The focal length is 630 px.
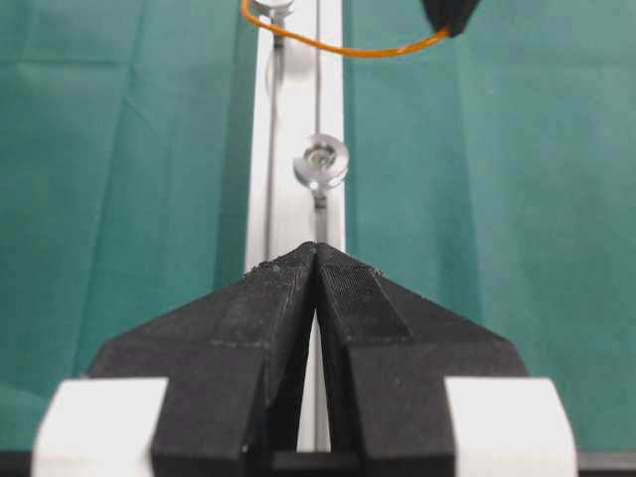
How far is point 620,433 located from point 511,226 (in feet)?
0.452

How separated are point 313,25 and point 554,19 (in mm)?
190

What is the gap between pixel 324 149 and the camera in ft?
1.215

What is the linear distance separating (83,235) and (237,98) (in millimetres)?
145

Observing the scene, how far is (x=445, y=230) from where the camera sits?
0.409m

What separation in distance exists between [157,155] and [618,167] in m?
0.316

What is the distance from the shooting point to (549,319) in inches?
15.00

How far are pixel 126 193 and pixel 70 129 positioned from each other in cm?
7.1

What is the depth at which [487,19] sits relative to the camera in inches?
19.36

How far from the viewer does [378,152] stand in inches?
17.18

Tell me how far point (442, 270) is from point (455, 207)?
4.7cm

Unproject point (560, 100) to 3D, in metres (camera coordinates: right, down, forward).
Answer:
(0.184, -0.097, 0.456)

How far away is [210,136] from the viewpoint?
443mm

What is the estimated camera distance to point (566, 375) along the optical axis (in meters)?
0.366

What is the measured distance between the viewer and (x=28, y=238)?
408 mm

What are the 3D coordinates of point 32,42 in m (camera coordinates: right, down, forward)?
(-0.211, -0.148, 0.485)

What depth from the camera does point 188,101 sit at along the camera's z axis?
0.457 m

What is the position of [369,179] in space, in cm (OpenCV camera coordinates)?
(4.2, -3.7, 42.7)
